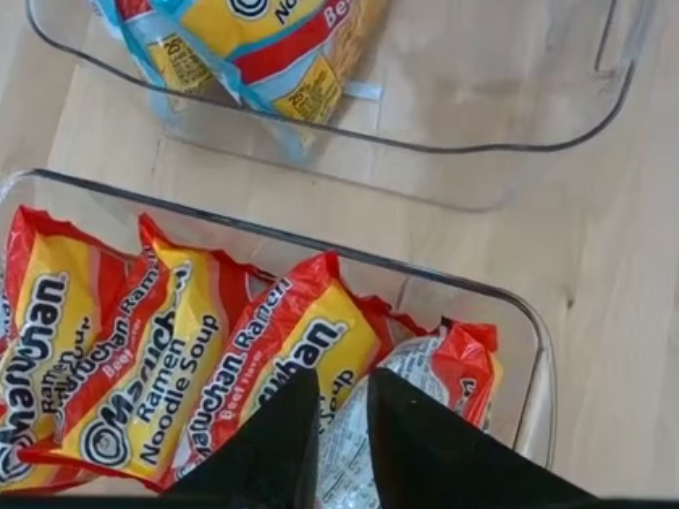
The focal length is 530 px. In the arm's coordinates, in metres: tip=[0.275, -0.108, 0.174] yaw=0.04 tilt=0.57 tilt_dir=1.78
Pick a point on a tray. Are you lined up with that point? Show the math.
Tray: pixel (68, 194)
Going straight down, the gripper lands at: (345, 398)
Error right in the picture ≈ -0.175 m
Error up in the picture ≈ 0.130 m
Picture right, in the arm's axes = (cos(yaw), sin(yaw)) = (cos(0.04), sin(0.04)) = (0.999, 0.040)
Picture up, in the arm's axes = (-sin(yaw), cos(yaw)) = (-0.040, 0.999)
Move = error right × picture right + error up × picture up = -0.175 × (0.999, 0.040) + 0.130 × (-0.040, 0.999) = (-0.180, 0.123) m
New position = tip + move = (0.275, -0.108) + (-0.180, 0.123) = (0.095, 0.015) m
Length of the move = √((-0.180)² + 0.123²) = 0.218 m
Lined up (within 0.02 m)? 0.218 ≥ 0.02, so no
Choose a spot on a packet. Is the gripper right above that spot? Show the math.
Packet: pixel (280, 49)
Going straight down, the gripper lands at: (345, 398)
Error right in the picture ≈ -0.026 m
Error up in the picture ≈ 0.159 m
Picture right, in the arm's axes = (cos(yaw), sin(yaw)) = (cos(0.04), sin(0.04)) = (0.999, 0.040)
Picture up, in the arm's axes = (-sin(yaw), cos(yaw)) = (-0.040, 0.999)
Move = error right × picture right + error up × picture up = -0.026 × (0.999, 0.040) + 0.159 × (-0.040, 0.999) = (-0.032, 0.158) m
New position = tip + move = (0.275, -0.108) + (-0.032, 0.158) = (0.243, 0.050) m
Length of the move = √((-0.032)² + 0.158²) = 0.161 m
Lined up (within 0.02 m)? 0.161 ≥ 0.02, so no
